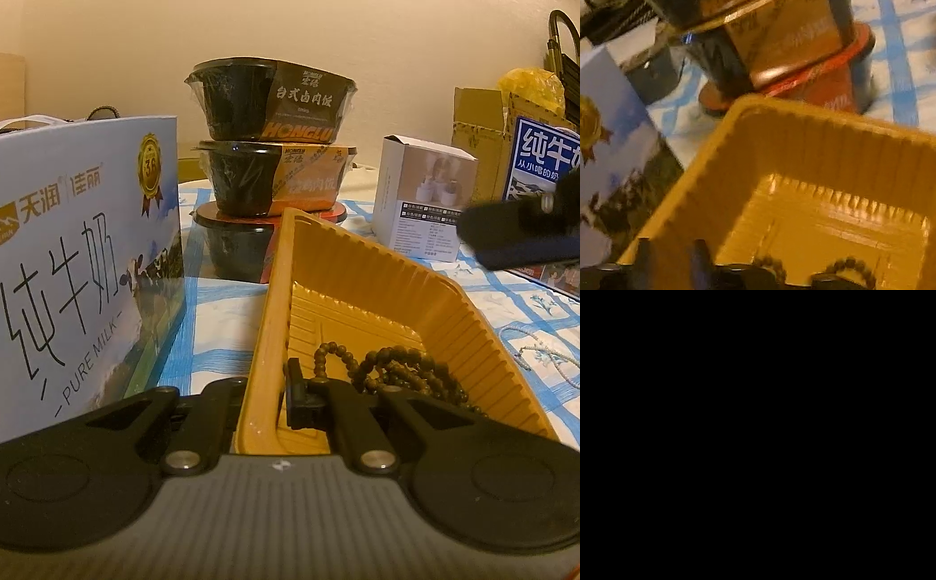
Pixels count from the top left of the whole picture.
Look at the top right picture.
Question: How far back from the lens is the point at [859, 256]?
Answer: 29.8 cm

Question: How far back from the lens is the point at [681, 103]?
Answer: 65.2 cm

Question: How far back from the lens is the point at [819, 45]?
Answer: 39.8 cm

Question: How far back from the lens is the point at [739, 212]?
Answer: 33.6 cm

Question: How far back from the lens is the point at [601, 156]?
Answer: 33.9 cm

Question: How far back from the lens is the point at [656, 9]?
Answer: 37.2 cm

